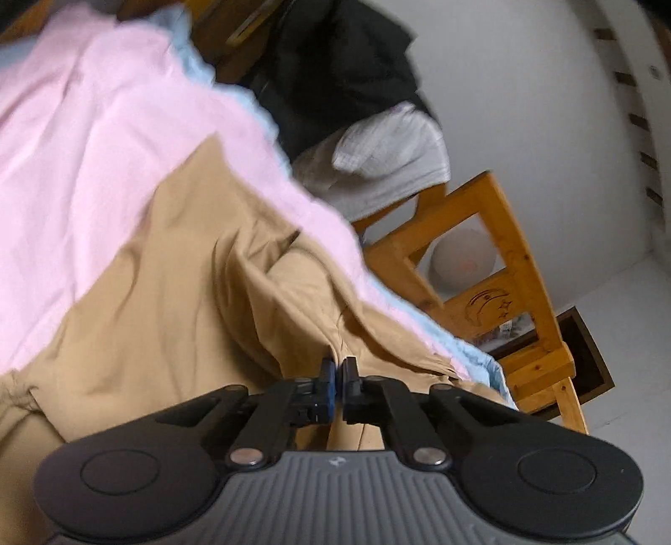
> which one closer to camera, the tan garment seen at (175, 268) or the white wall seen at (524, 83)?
the tan garment
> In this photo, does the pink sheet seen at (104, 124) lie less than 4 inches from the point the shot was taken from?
no
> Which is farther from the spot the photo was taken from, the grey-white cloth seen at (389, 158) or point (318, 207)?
the grey-white cloth seen at (389, 158)
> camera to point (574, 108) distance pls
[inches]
around 59.1 inches
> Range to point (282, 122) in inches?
around 24.4 inches
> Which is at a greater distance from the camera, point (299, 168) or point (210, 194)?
point (299, 168)
